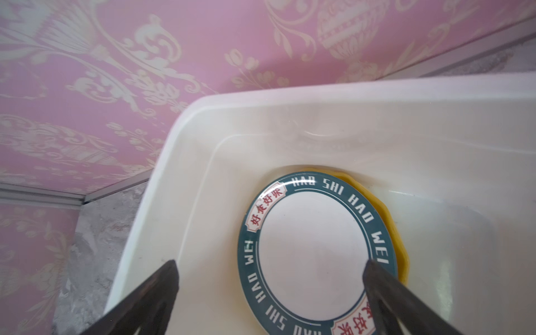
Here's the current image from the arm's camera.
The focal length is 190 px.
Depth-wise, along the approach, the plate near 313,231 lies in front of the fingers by 11.6 cm.
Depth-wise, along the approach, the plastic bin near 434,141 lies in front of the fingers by 6.0 cm.
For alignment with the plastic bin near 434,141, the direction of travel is right.
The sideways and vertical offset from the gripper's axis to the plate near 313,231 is 5.6 cm right and 8.9 cm down.
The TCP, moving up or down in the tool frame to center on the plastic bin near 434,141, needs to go 4.4 cm up.
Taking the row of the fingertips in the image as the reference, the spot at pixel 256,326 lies below it.
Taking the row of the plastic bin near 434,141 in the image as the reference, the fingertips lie below it.
